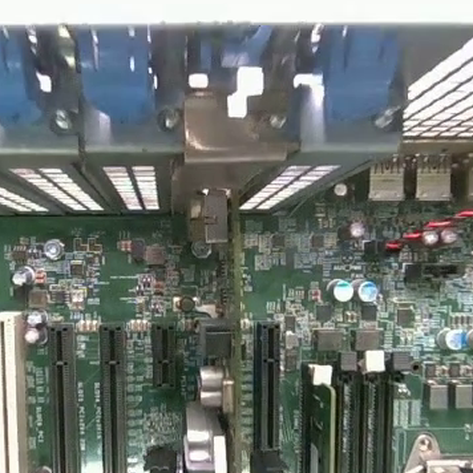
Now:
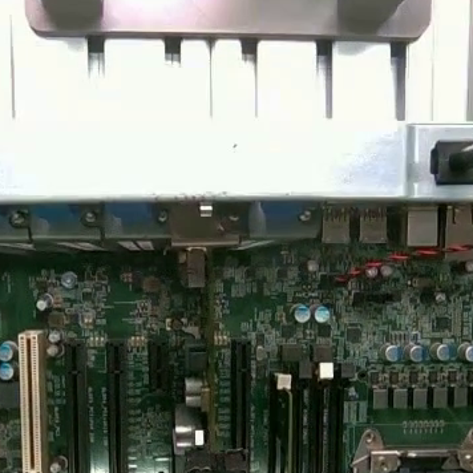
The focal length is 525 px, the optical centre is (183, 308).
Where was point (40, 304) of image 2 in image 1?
[17, 279]
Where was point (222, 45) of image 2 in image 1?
out of view
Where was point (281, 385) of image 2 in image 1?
[318, 379]
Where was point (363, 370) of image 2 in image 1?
[416, 360]
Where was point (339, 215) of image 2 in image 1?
[391, 166]
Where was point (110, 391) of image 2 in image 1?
[105, 386]
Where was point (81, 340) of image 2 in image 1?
[69, 324]
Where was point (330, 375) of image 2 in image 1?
[379, 366]
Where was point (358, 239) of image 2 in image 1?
[413, 197]
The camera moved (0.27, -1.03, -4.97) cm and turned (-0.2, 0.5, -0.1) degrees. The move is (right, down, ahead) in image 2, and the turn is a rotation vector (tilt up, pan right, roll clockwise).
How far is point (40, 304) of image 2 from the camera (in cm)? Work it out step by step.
In image 1: (17, 279)
Lens distortion: small
With the camera's turn undone = (17, 279) rotated by (0.2, -0.5, 0.1) degrees = (12, 277)
Disparity in x = 12 - 40 = -28 px
Pixels from centre = 12 - 183 = -171 px
Depth = (focal length * move right - pixels from centre * move ahead) / disparity = (525 * 0.27 - (-171) * (-4.97)) / (-28) = (141.75 - 849.87) / (-28) = -708.12 / (-28) = 25.3 cm
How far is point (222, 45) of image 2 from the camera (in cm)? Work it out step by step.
In image 1: out of view, so can't triangulate
Depth by eye: about 27.2 cm
